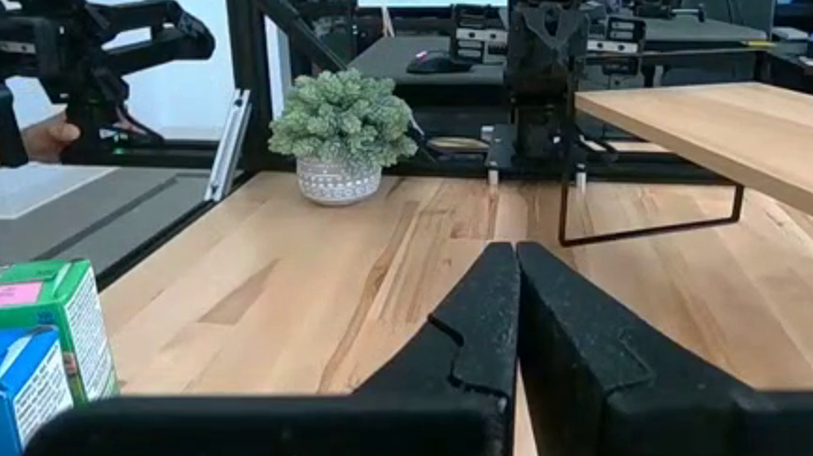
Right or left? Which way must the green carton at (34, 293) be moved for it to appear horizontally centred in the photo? Right
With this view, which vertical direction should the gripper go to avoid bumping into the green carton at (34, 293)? Up
